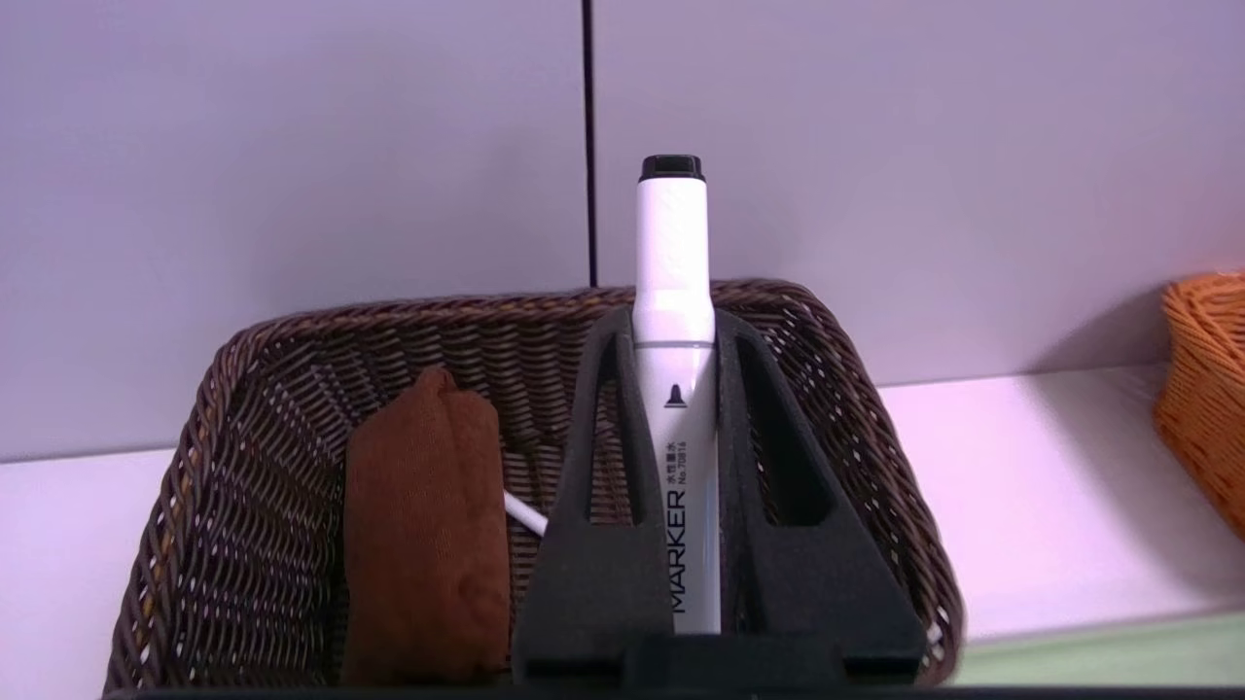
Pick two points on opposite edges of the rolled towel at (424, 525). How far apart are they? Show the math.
Physical size ≈ 7.3 cm
Opposite edges: (344, 524), (506, 527)
Size in pixels = √((506 − 344)² + (527 − 524)²) = 162 px
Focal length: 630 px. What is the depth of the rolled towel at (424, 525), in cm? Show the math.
Depth = focal length × physical size / size in pixels = 630 × 7.3 / 162 = 28.4 cm
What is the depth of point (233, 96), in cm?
22.7
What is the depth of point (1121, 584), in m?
0.334
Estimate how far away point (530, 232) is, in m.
0.290
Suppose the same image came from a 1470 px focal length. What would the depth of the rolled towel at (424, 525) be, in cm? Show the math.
Depth = focal length × physical size / size in pixels = 1470 × 7.3 / 162 = 66.2 cm
